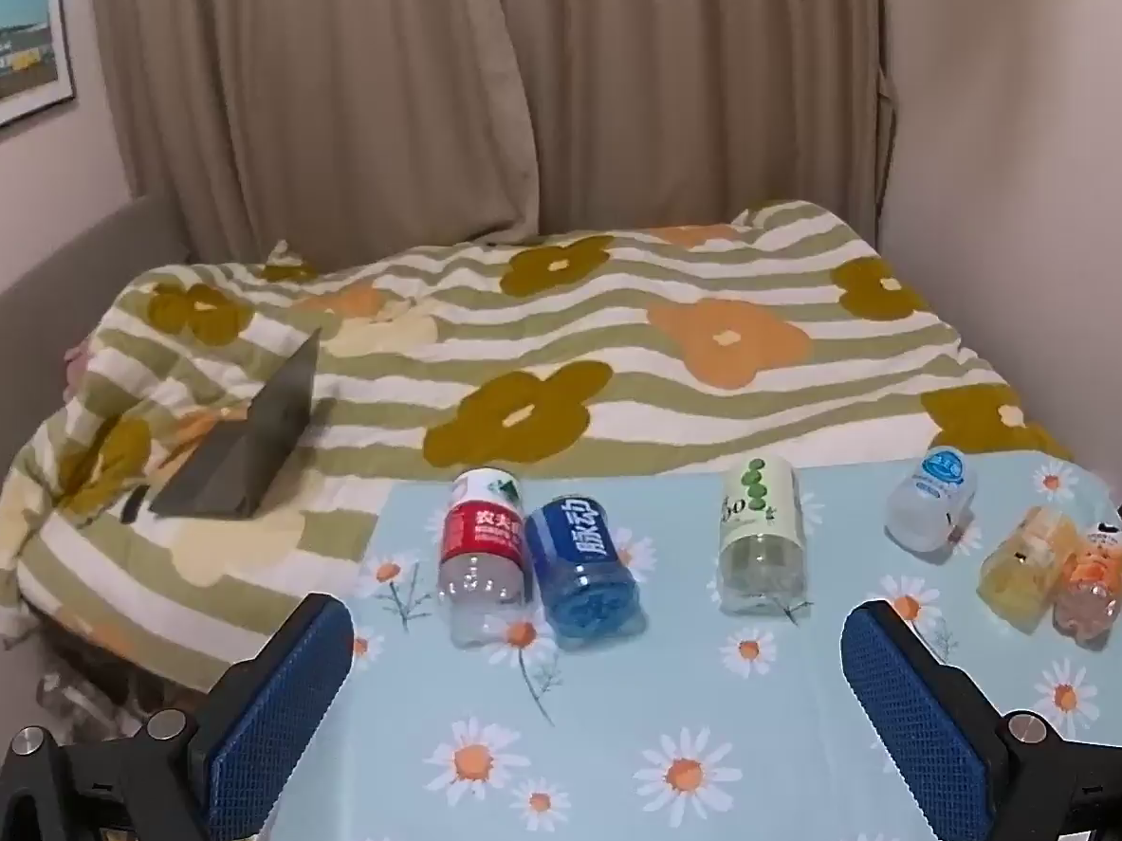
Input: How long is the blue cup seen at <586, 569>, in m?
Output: 0.11 m
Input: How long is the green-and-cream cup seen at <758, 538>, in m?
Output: 0.12 m
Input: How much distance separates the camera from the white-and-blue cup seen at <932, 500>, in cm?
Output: 39 cm
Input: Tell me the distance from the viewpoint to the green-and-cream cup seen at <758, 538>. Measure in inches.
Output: 15 in
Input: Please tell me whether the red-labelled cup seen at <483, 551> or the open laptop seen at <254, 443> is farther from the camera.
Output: The open laptop
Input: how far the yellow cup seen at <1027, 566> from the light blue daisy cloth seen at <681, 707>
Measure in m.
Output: 0.27 m
